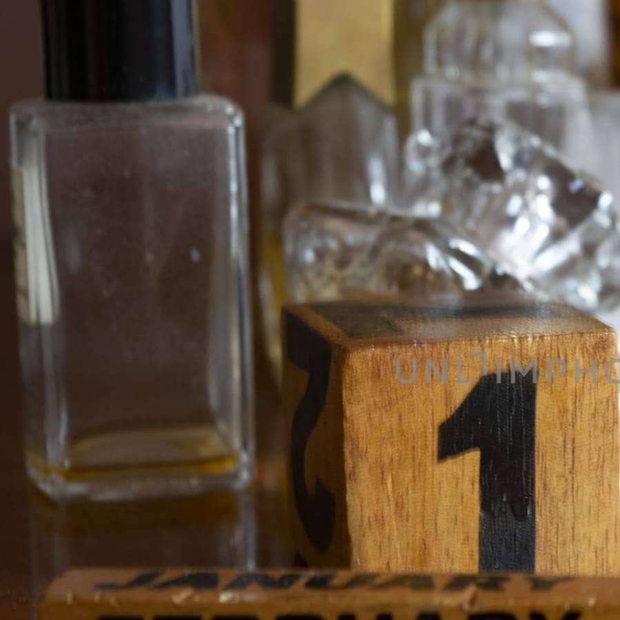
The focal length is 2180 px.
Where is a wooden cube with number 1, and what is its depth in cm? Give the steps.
Pixel: (452, 436)
Endpoints: (284, 406), (618, 463)
Apparent size = √((618 − 284)² + (463 − 406)²) = 339 px
Physical size ≈ 5.4 cm
Distance from the camera = focal length × physical size / apparent size = 2180 × 5.4 / 339 = 34.7 cm
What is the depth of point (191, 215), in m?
0.412
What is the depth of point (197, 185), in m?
0.411
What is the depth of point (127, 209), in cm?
40.7
